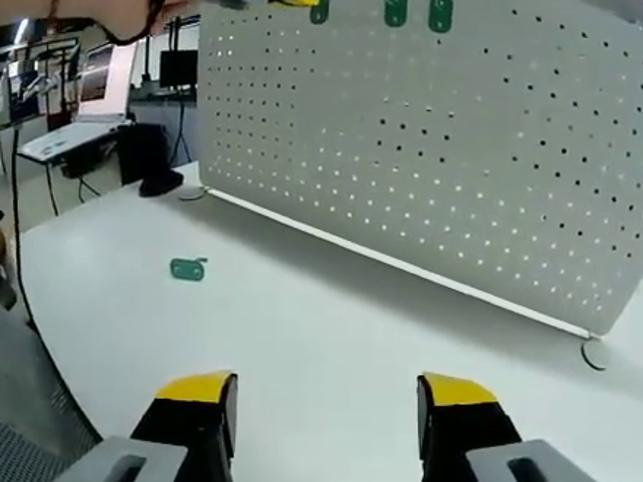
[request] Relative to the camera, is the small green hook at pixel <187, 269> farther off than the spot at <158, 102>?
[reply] Nope
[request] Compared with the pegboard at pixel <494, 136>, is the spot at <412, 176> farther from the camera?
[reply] Yep
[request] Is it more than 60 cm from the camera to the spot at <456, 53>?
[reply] Nope
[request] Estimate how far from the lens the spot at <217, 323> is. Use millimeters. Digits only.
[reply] 290
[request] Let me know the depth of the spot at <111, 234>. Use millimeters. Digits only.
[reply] 405
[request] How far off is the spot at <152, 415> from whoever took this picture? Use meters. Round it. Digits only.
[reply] 0.07
